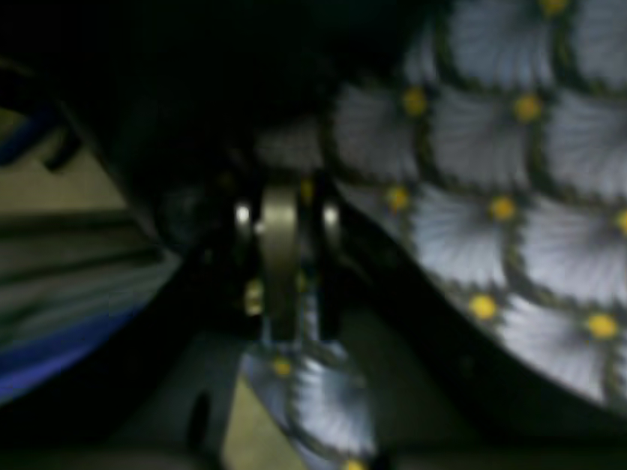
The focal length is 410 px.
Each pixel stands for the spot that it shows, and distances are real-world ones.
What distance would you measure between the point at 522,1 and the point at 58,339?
0.298 meters

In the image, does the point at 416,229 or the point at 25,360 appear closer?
the point at 416,229

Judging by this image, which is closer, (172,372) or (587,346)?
(172,372)

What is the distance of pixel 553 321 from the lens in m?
0.109

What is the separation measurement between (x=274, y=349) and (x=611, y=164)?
104 millimetres

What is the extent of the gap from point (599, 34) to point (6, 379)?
1.002 feet

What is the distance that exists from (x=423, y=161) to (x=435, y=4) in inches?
1.65

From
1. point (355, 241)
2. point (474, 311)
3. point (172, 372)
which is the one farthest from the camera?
point (474, 311)

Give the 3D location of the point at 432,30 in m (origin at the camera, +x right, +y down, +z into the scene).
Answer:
(0.032, -0.056, 0.111)

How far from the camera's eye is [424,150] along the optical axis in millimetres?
115

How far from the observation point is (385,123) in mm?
117

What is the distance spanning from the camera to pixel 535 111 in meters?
0.106

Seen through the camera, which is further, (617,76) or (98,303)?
(98,303)

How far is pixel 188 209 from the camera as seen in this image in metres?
0.136

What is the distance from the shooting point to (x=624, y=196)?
0.334 feet

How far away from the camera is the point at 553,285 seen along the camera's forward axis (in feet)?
0.355

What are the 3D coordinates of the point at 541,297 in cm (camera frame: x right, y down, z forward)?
(6.0, 1.6, 10.9)

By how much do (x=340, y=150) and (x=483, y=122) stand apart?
39mm

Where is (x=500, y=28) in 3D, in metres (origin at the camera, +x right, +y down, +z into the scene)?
(0.048, -0.053, 0.106)

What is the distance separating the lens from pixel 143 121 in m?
0.134

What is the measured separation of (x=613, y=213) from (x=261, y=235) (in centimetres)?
8.6

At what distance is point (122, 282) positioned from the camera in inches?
10.99

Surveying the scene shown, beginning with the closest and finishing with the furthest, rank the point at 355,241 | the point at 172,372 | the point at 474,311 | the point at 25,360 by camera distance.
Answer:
the point at 172,372 < the point at 355,241 < the point at 474,311 < the point at 25,360
